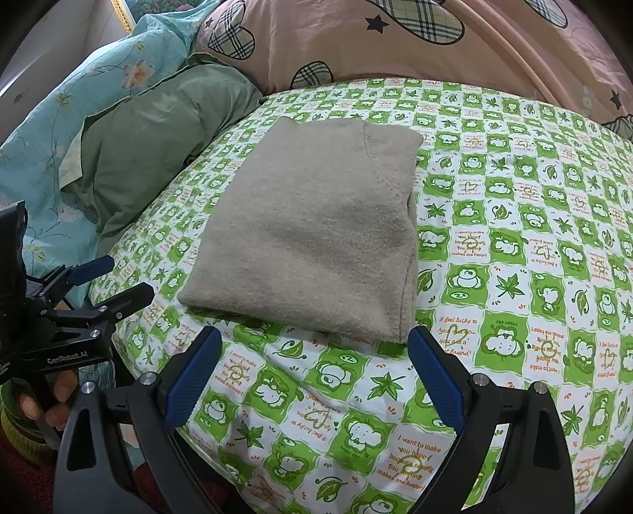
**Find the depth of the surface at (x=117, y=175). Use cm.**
Approximately 40.1 centimetres

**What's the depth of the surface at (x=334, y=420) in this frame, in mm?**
Approximately 160 millimetres

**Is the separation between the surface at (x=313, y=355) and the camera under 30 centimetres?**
Yes

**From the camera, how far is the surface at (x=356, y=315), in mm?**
Approximately 179 millimetres

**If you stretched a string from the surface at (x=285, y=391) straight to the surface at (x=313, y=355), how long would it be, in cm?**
Approximately 3.9 centimetres

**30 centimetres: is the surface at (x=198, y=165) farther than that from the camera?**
Yes

